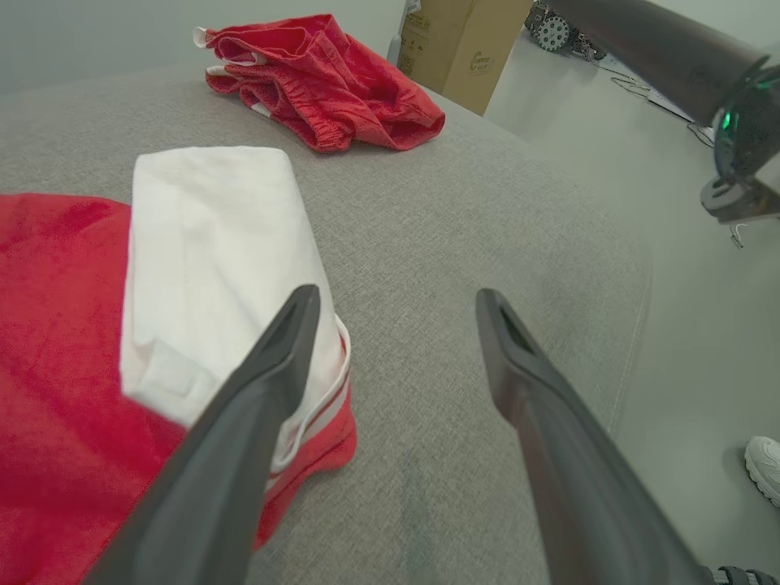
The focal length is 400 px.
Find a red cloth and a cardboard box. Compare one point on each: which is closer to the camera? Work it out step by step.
Red cloth: pixel (326, 86), depth ≈ 28.1 cm
Cardboard box: pixel (460, 33), depth ≈ 98.8 cm
Comparison: 28.1 < 98.8
Closer: red cloth
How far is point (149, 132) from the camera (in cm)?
26.0
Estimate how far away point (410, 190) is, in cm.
29.6
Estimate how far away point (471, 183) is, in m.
0.333
